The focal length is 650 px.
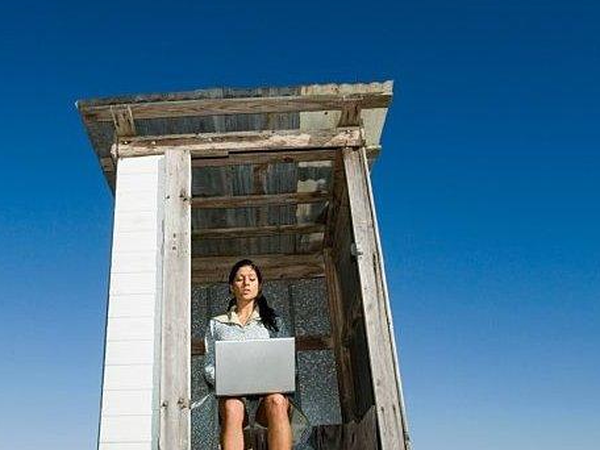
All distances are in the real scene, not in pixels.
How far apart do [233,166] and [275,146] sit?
0.80 meters

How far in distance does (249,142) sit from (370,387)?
2.49 metres

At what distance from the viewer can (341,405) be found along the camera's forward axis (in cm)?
771

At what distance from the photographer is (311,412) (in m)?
7.91

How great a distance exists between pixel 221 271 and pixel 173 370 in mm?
3554

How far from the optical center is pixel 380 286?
18.1 feet

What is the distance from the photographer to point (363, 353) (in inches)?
232

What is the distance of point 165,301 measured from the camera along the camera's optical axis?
5.34 metres

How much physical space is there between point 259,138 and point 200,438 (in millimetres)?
3791

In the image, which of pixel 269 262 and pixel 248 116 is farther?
pixel 269 262

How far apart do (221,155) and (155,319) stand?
1755 mm

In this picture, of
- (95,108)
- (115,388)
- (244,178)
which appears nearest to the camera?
(115,388)

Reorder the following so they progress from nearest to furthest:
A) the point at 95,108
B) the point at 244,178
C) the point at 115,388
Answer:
the point at 115,388 < the point at 95,108 < the point at 244,178

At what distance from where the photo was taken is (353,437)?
6.29m

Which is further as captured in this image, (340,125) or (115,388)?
(340,125)

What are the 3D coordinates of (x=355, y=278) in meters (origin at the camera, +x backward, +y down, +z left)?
(-5.97, 0.48, -0.50)

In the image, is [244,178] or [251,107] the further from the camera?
[244,178]

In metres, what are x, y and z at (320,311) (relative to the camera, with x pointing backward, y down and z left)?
(-8.63, 1.14, -0.25)

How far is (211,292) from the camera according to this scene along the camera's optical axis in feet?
28.7

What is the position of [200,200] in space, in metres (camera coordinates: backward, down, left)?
(-7.20, -0.28, 1.13)

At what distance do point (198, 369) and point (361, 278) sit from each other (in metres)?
3.52

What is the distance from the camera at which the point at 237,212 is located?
761 cm

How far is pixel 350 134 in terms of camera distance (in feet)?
20.2
